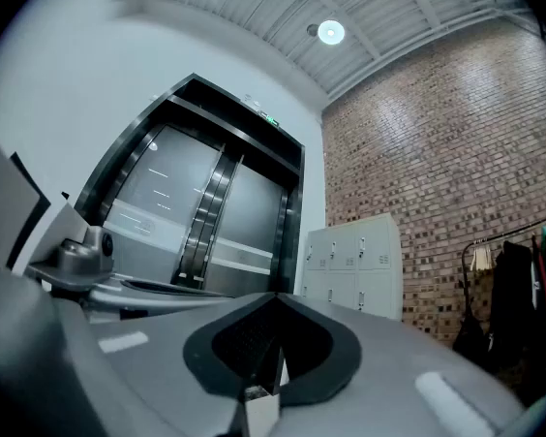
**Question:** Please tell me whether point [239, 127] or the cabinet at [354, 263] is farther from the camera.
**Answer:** point [239, 127]

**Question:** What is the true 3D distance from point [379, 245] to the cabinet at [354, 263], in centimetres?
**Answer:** around 25.0 centimetres

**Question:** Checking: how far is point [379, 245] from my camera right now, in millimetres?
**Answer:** around 983 millimetres

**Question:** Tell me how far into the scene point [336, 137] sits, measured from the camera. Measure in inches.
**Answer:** around 98.8 inches

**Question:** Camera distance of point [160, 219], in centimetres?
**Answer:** around 104.7 centimetres

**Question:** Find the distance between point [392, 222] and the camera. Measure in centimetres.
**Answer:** around 105.8 centimetres

